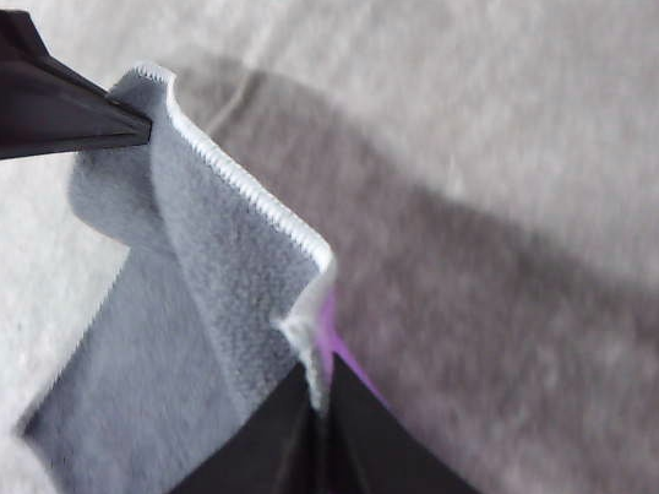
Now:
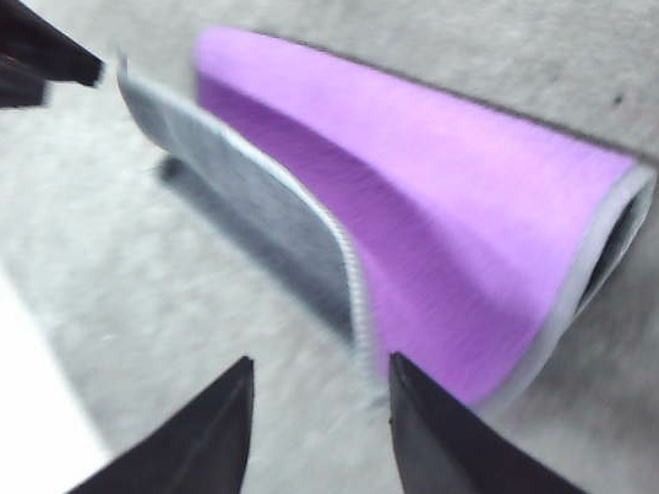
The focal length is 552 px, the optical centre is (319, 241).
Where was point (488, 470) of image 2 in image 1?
on the gripper
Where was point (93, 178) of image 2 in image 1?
out of view
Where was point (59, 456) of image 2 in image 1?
out of view
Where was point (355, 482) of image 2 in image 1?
out of view
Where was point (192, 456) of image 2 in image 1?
on the gripper
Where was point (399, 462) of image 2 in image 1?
on the gripper
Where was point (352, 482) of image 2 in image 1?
out of view
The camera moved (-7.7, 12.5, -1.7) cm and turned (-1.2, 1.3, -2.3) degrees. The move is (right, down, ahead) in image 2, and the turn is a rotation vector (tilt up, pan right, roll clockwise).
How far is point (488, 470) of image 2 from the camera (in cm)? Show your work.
In image 1: it moves with the camera, so can't triangulate
Estimated depth ~ 7.8 cm
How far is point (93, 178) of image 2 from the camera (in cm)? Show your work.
In image 1: out of view, so can't triangulate
Estimated depth ~ 38.3 cm
